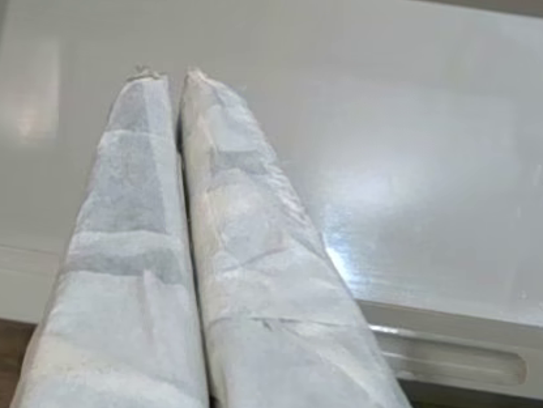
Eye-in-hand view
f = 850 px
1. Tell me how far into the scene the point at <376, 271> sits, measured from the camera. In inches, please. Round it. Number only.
22
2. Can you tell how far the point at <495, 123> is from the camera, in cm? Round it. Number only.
59
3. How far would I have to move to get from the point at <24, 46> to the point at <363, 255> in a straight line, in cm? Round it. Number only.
25
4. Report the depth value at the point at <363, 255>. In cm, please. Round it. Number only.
55
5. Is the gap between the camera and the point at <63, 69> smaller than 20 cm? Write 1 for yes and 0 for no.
0
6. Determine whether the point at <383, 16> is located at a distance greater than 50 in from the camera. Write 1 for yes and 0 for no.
0
